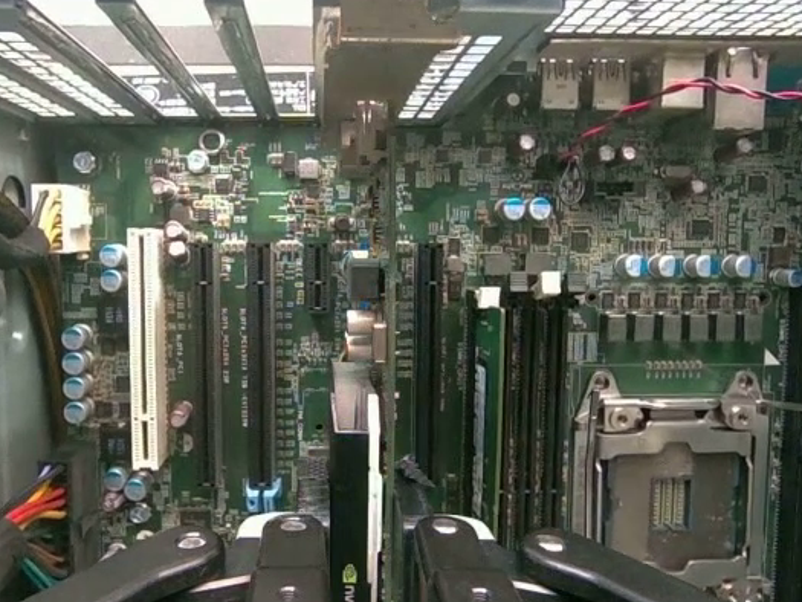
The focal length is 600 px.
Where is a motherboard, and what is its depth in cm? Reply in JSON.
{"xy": [569, 332], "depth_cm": 22.6}
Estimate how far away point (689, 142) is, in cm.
22.1
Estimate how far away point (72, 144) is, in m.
0.218
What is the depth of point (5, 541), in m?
0.174
